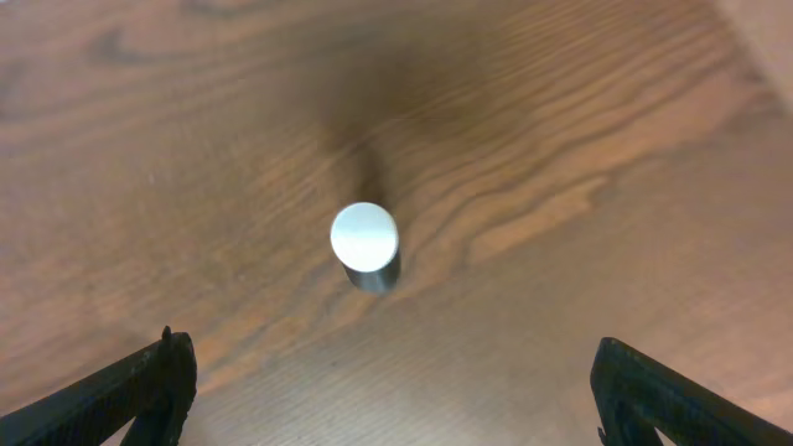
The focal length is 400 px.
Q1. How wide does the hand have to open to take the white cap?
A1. Approximately 3.1 centimeters

